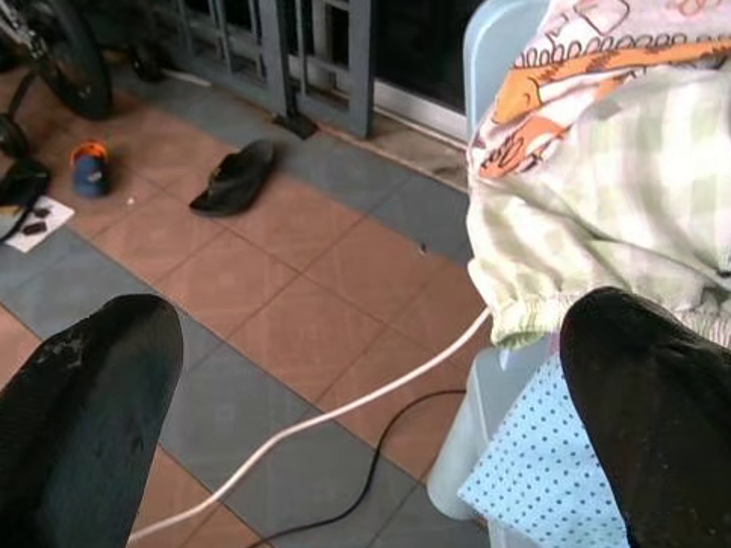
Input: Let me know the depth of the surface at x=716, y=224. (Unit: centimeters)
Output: around 22.6 centimeters
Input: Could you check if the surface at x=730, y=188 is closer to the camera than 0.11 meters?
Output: no
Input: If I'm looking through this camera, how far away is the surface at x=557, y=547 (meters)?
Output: around 0.264 meters
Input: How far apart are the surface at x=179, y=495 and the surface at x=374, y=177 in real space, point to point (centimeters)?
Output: around 71.3 centimeters
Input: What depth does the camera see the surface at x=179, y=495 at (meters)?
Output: around 0.852 meters
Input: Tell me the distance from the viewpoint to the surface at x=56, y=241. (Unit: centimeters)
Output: around 115.7 centimeters
